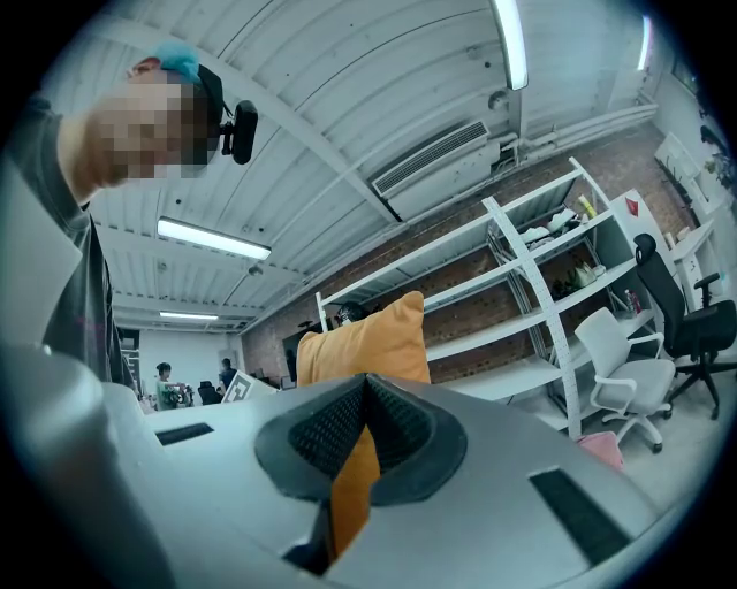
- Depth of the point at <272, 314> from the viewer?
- Its depth is about 3781 mm.
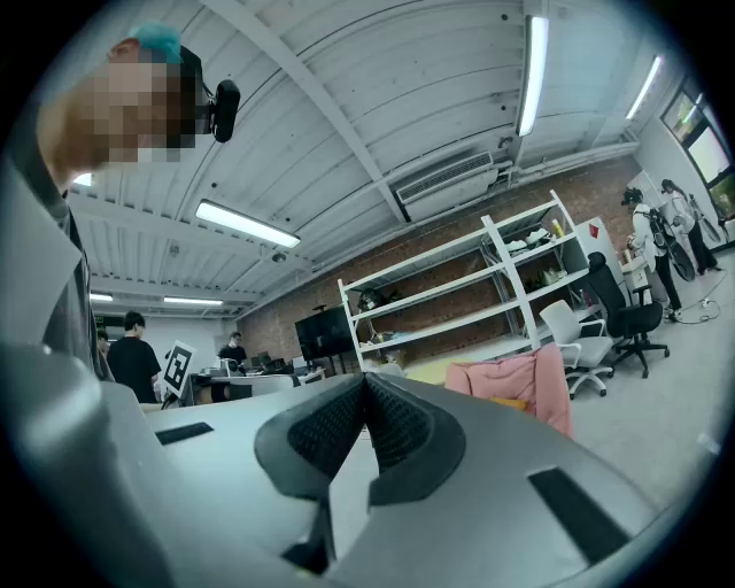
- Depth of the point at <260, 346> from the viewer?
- Its depth is about 4094 mm.
